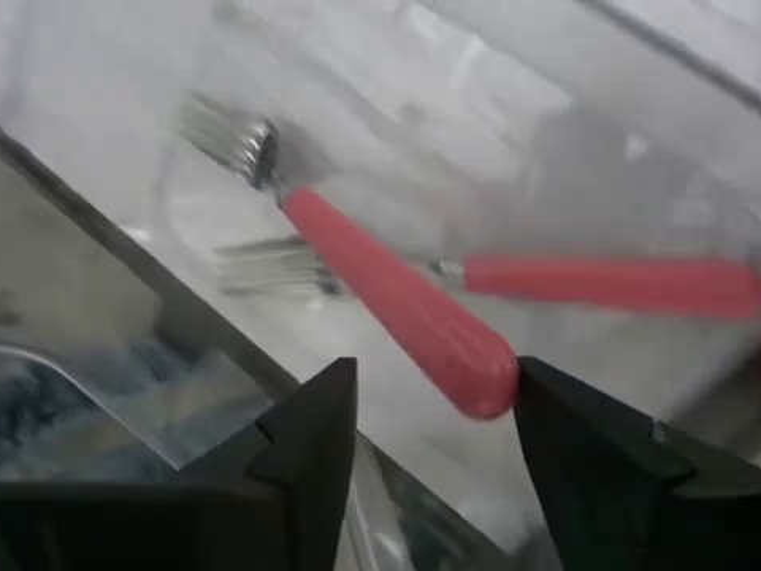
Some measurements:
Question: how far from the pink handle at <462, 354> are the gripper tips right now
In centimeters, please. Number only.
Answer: 0.9

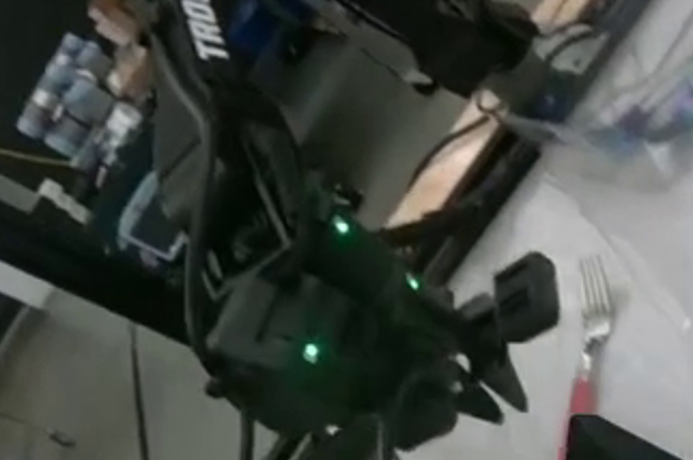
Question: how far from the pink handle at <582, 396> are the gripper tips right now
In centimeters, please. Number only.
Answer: 42.4

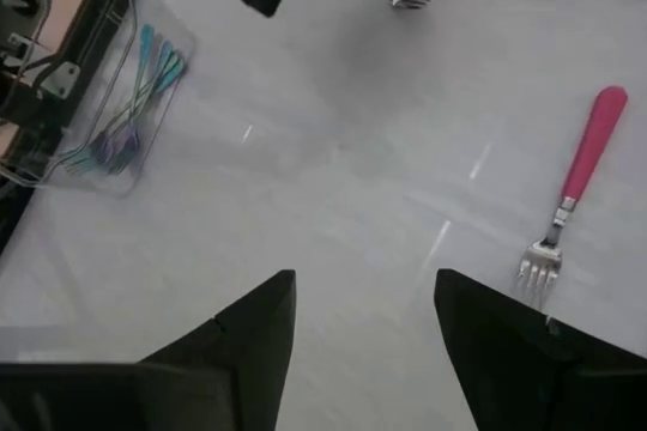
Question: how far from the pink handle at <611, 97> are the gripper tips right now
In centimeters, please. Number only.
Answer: 30.1

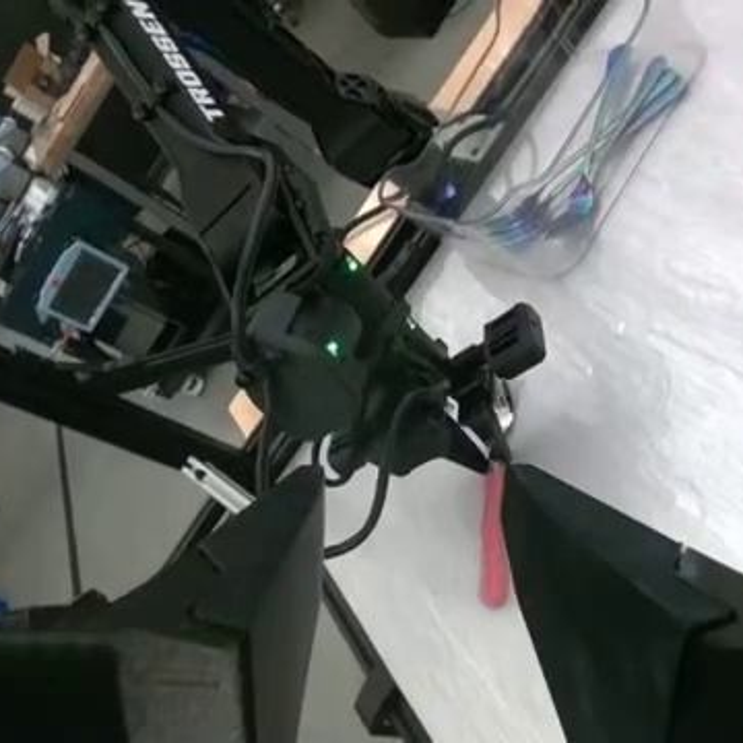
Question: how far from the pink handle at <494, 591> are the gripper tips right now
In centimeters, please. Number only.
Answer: 38.7

